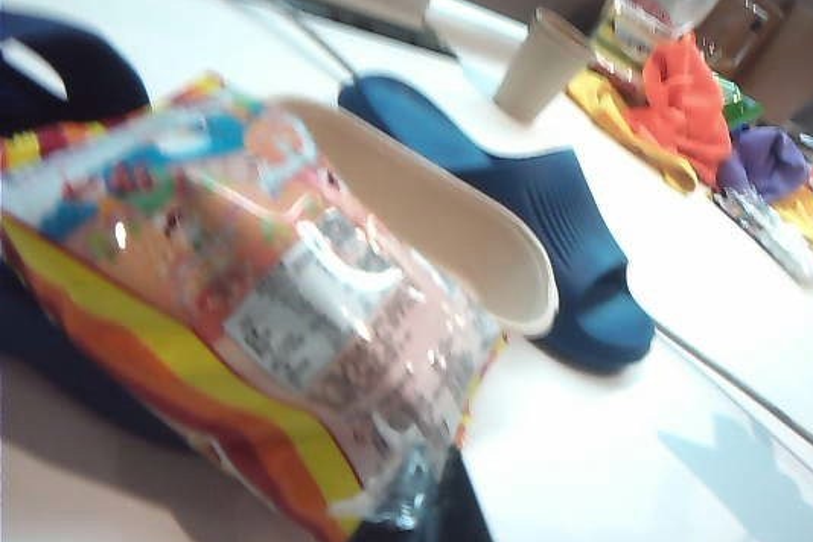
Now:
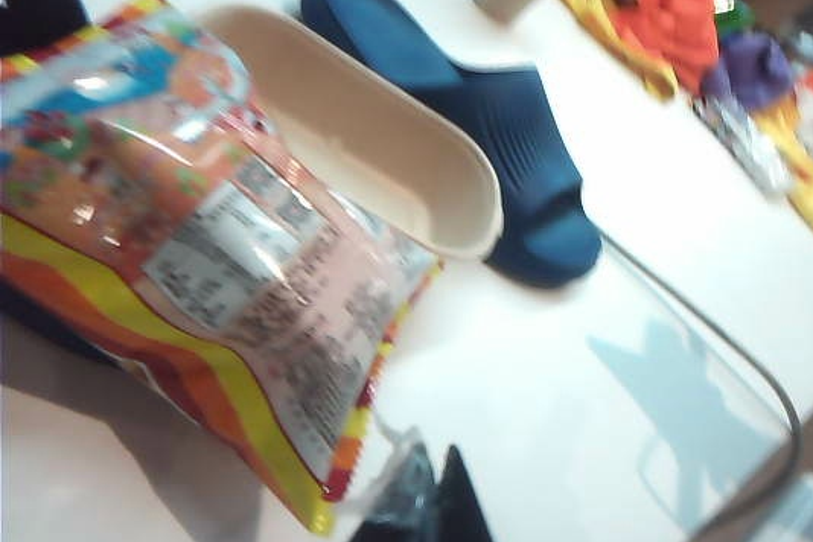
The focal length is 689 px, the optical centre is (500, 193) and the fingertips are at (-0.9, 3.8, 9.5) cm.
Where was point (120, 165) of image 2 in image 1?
[203, 216]
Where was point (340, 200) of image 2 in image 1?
[414, 256]
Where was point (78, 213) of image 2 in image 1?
[160, 268]
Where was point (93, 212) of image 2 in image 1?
[174, 267]
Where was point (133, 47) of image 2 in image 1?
[205, 113]
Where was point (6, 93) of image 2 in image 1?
[90, 148]
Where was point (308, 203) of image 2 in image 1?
[386, 256]
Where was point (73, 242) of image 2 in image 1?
[155, 298]
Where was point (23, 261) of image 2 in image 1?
[98, 321]
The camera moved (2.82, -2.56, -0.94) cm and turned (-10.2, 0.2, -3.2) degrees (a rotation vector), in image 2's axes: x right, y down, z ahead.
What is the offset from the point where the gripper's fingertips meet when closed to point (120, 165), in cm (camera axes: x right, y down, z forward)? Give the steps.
Same point in image 1: (203, 216)
Lens distortion: small
Corrected for the turn = (203, 216) rotated by (10.2, -0.2, 3.2) degrees = (199, 76)
Disparity in y = 76 - 165 = -89 px
Pixels from centre = 76 - 193 = -117 px
Depth = (focal length * move down - pixels from centre * move ahead) / disparity = (689 * (-2.56) - (-117) * (-0.94)) / (-89) = (-1763.84 - 109.98) / (-89) = -1873.82 / (-89) = 21.1 cm
Right of the camera = (x - centre x) * depth / focal length = (120 - 500) * 21.1 / 689 = -11.6 cm
Down from the camera = (y - centre y) * depth / focal length = (165 - 193) * 21.1 / 689 = -0.9 cm
From the fingertips = (right, down, depth) - fingertips = (-11.6, -0.9, 21.1) - (-0.9, 3.8, 9.5) = (-10.7, -4.7, 11.6) cm
Would the fingertips close on that exact spot? no
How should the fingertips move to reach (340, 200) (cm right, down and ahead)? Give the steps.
Same point in image 1: (414, 256)
Lens distortion: small
Corrected for the turn = (414, 256) rotated by (10.2, -0.2, 3.2) degrees = (412, 128)
Disparity in x = 412 - 340 = 72 px
Pixels from centre = 412 - 500 = -88 px
Depth = (focal length * move right - pixels from centre * move ahead) / disparity = (689 * 2.82 - (-88) * (-0.94)) / 72 = (1942.98 - 82.72) / 72 = 1860.26 / 72 = 25.8 cm
Right of the camera = (x - centre x) * depth / focal length = (340 - 500) * 25.8 / 689 = -6.0 cm
Down from the camera = (y - centre y) * depth / focal length = (200 - 193) * 25.8 / 689 = 0.3 cm
From the fingertips = (right, down, depth) - fingertips = (-6.0, 0.3, 25.8) - (-0.9, 3.8, 9.5) = (-5.1, -3.5, 16.3) cm
Would the fingertips close on that exact spot? no
